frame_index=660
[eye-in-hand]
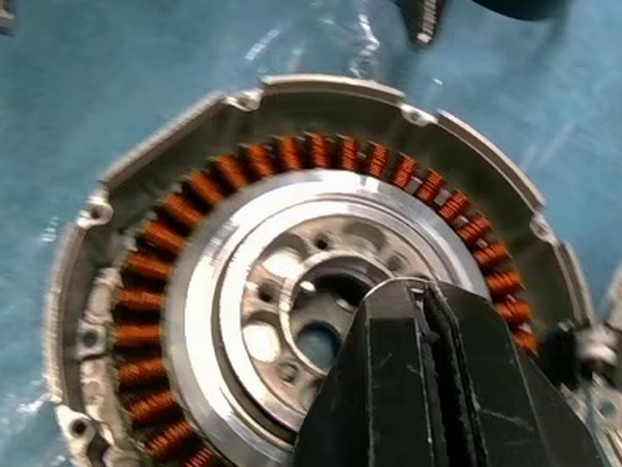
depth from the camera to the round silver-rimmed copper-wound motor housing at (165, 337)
10.2 cm from the camera.
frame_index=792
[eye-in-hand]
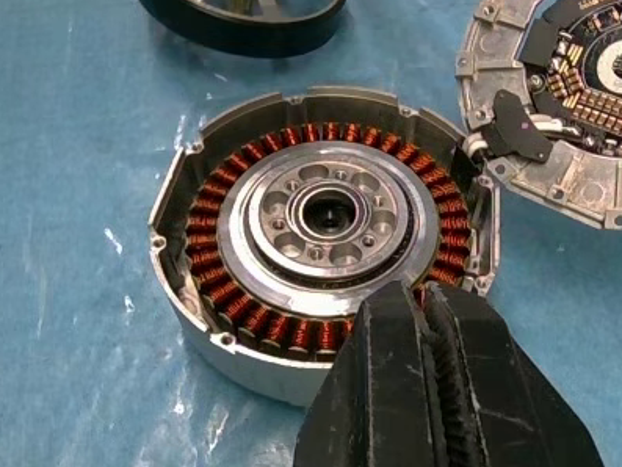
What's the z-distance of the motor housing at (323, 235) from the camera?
The motor housing at (323, 235) sits about 16.5 cm away.
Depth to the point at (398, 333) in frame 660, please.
The point at (398, 333) in frame 660 sits about 7.9 cm away.
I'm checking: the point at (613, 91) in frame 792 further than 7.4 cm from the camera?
Yep.
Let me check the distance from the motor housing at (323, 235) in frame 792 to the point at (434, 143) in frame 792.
Roughly 5.0 cm in a straight line.
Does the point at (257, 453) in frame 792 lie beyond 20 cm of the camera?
Nope.
